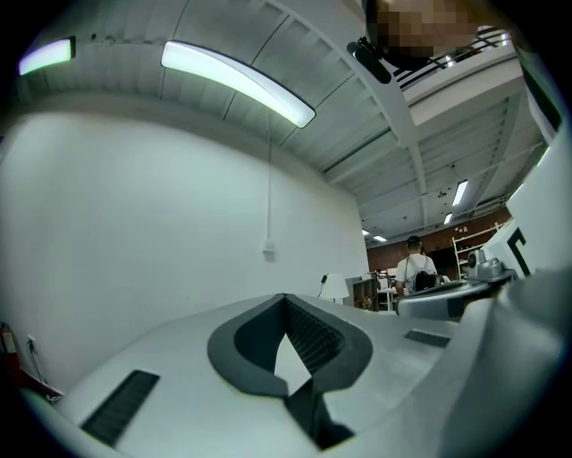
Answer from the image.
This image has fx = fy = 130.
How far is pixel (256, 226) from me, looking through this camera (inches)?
39.8 inches
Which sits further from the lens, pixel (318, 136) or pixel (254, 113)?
Pixel (318, 136)
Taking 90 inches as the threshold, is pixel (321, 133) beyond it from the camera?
No
